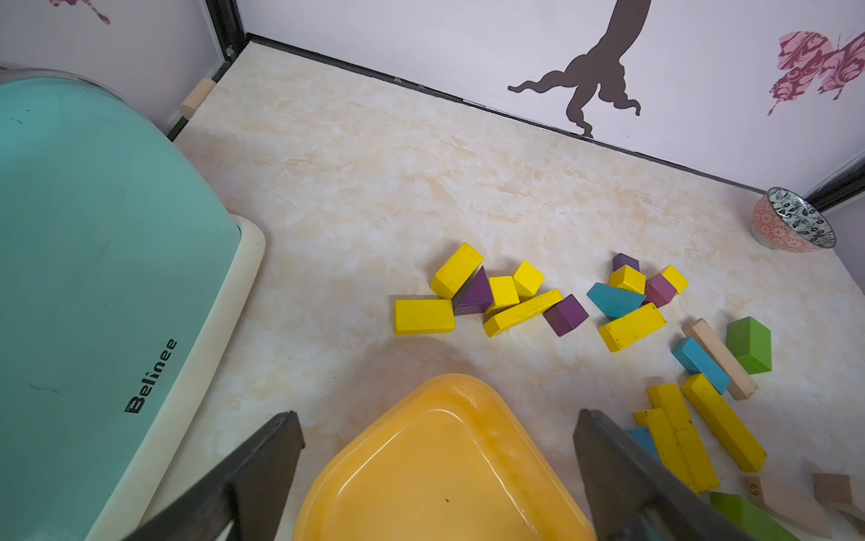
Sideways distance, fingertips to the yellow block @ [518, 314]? right: 86 mm
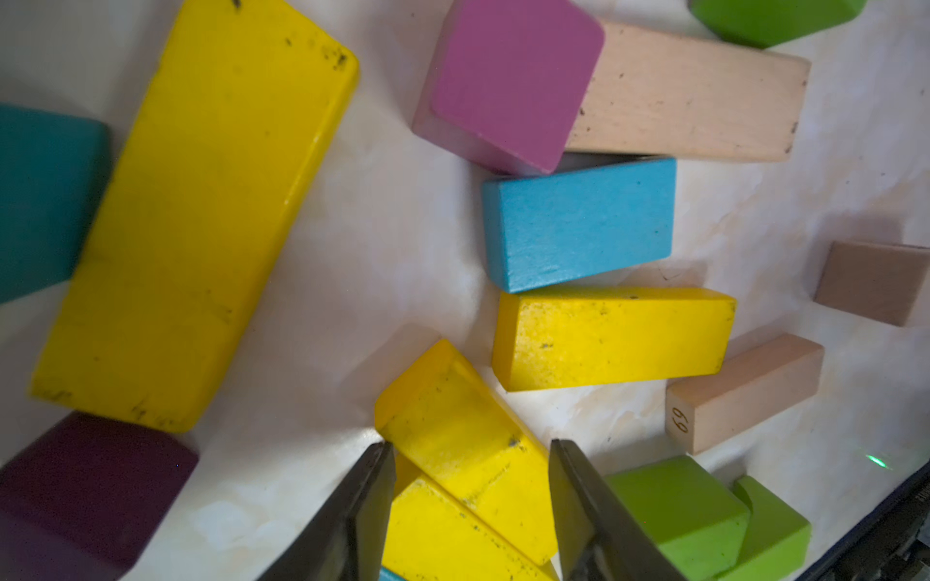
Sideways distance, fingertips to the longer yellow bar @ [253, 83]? left: 43 mm
